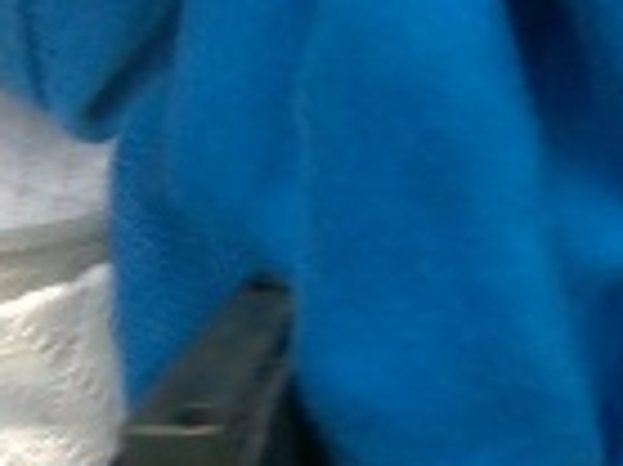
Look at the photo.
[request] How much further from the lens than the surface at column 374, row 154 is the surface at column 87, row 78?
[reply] 0.032 m
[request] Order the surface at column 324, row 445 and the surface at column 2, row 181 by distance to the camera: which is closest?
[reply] The surface at column 324, row 445
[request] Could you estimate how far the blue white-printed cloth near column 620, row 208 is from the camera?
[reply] 0.074 m
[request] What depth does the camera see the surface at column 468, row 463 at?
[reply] 0.071 m
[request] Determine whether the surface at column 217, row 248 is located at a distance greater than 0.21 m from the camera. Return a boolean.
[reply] False
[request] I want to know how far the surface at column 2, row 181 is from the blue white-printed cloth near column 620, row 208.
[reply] 0.085 m
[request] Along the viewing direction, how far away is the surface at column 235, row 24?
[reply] 0.084 m
